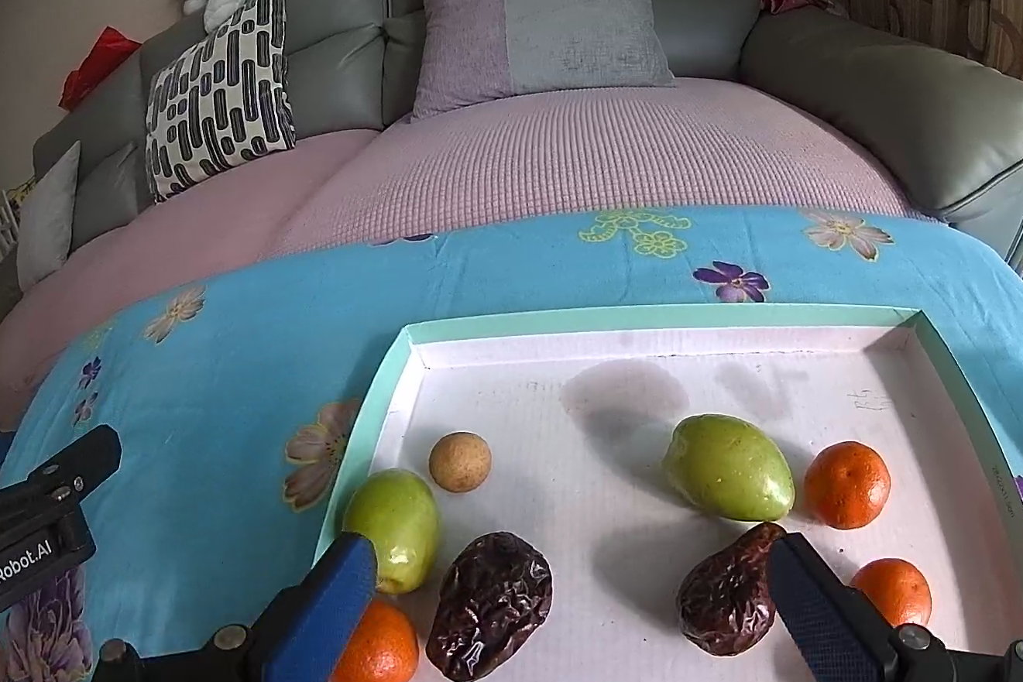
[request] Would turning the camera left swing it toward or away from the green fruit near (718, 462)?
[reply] away from
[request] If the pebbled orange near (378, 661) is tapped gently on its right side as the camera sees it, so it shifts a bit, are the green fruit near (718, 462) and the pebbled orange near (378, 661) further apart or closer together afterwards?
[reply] further apart
